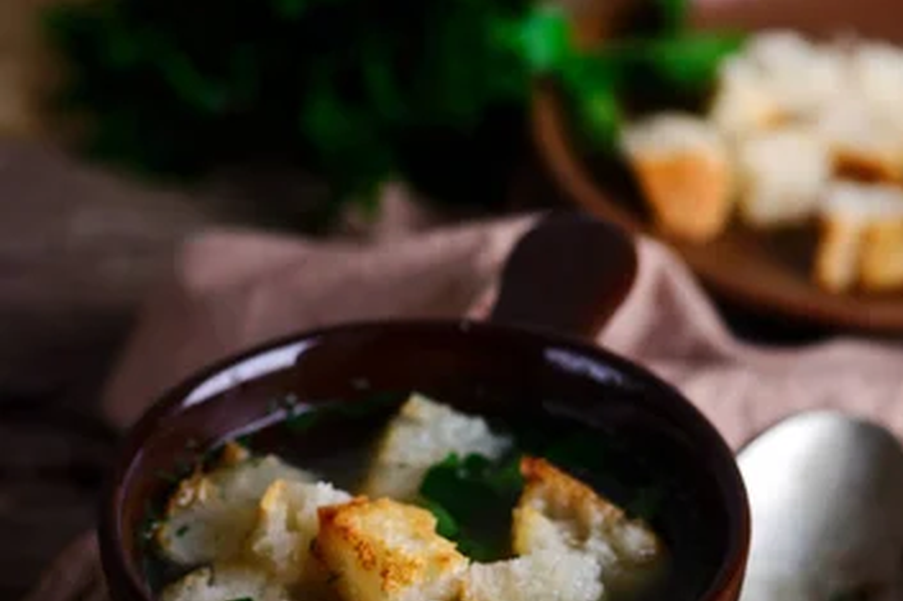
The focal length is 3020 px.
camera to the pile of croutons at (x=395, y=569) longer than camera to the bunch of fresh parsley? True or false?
False
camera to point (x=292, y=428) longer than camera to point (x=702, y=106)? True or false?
False
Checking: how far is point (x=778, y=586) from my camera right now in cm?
62.7
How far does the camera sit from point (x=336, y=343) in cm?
60.2
